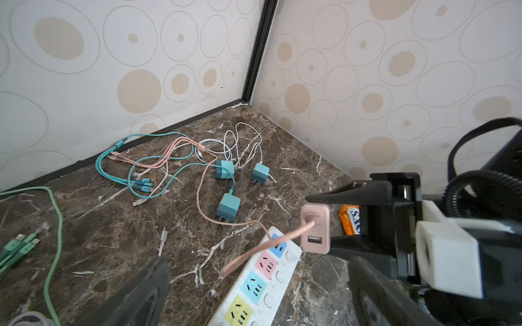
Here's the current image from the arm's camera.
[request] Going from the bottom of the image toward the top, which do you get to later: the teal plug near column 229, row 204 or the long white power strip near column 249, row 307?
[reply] The teal plug
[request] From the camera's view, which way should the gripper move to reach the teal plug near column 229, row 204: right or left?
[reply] Left
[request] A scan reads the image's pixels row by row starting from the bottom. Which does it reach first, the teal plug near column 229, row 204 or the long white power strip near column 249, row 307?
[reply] The long white power strip
